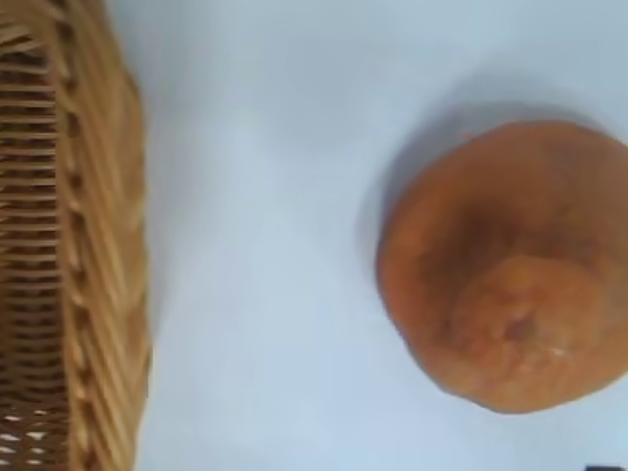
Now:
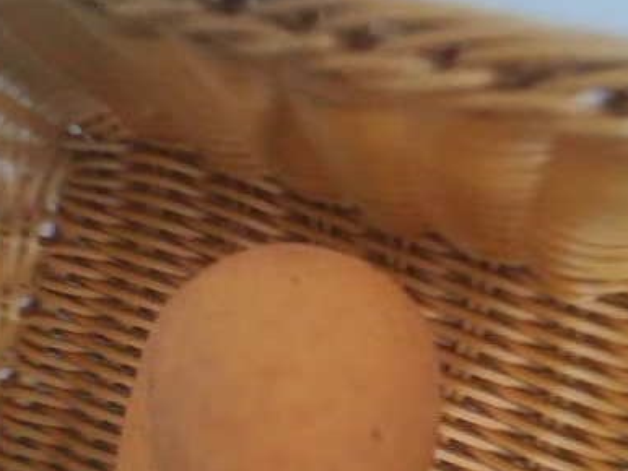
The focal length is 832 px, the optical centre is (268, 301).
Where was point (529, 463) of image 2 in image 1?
out of view
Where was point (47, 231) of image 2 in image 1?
out of view
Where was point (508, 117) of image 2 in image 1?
out of view
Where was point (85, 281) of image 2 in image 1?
out of view
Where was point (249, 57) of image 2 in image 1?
out of view
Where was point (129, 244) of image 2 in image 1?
out of view
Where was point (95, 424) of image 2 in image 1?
out of view
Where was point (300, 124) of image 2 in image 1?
out of view
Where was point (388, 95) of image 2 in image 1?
out of view
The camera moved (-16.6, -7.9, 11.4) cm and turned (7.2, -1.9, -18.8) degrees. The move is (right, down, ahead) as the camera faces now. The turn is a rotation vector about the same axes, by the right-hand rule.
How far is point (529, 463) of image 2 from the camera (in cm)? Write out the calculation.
Same point in image 1: out of view, so can't triangulate
Depth ≈ 19.3 cm
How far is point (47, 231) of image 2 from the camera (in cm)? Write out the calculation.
Same point in image 1: out of view, so can't triangulate
Depth ≈ 22.8 cm
